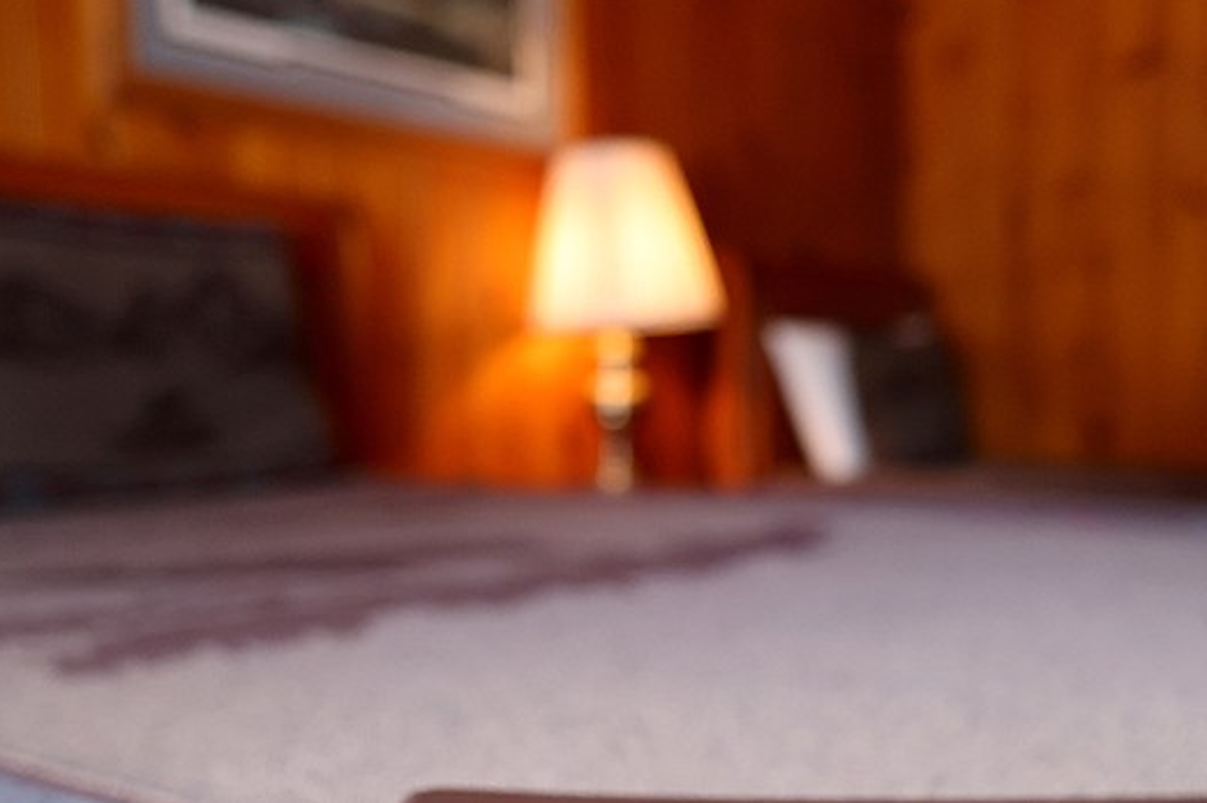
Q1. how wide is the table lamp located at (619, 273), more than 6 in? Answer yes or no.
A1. yes

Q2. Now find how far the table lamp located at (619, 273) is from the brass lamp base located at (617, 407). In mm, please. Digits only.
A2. 215

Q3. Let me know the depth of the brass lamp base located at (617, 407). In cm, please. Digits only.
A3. 215.2

